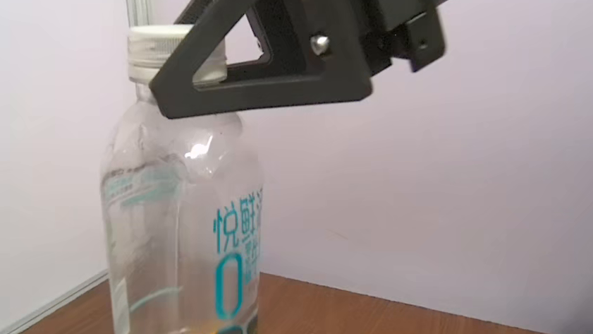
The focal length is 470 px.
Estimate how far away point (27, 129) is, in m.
0.647
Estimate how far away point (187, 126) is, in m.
0.197
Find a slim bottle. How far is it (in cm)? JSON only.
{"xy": [181, 186], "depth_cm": 19.4}
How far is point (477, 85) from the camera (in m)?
0.569
